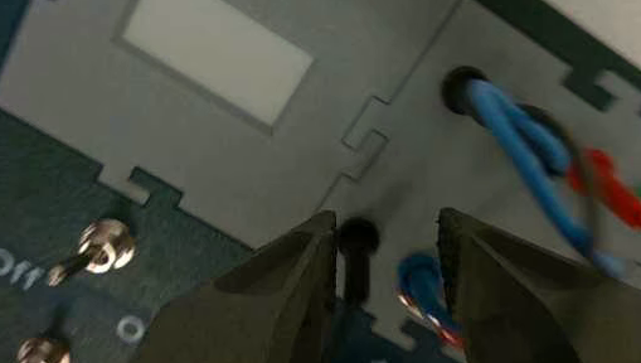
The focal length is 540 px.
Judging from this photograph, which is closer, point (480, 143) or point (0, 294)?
point (480, 143)

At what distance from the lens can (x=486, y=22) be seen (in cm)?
14.0

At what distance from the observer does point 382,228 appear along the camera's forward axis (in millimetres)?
167

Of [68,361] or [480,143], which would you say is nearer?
[480,143]

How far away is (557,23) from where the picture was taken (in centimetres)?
13.9

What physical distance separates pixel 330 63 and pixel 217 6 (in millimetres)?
34

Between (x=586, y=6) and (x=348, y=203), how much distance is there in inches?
5.63

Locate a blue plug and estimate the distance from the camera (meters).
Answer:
(417,277), 0.169 meters

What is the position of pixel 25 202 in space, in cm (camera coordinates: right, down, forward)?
(-9.1, 0.6, 17.2)

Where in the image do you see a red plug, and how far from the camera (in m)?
(608, 185), 0.139 m

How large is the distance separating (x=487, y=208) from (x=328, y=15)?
7.5 cm

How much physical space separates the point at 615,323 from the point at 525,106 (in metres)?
0.08

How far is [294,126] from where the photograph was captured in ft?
0.51

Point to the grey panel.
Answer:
(402, 149)

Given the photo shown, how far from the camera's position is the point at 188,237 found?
0.17 metres

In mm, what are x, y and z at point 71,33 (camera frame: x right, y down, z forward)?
(-69, -41, 150)

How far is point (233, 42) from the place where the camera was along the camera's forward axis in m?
0.15

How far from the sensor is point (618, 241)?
163 millimetres

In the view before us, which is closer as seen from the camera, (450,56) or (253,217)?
(450,56)

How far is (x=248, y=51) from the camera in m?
0.15
